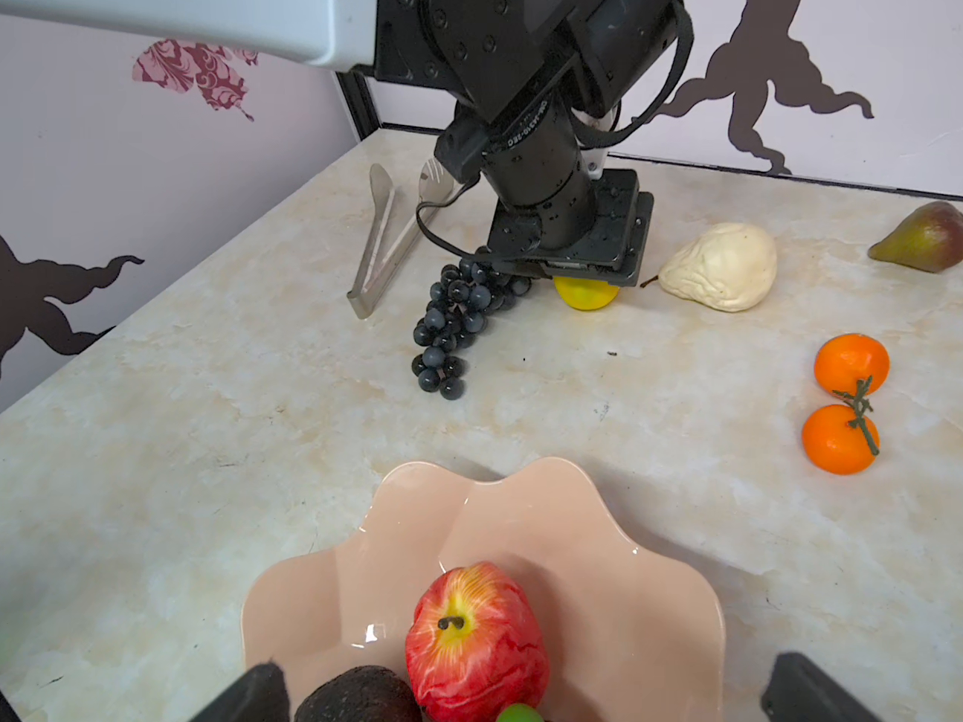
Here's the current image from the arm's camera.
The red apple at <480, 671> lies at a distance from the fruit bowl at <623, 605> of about 8.4 centimetres.
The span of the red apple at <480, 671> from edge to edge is 6.2 centimetres.
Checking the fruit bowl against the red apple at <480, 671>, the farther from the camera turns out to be the fruit bowl.
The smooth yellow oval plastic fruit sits 43.0 centimetres from the camera.
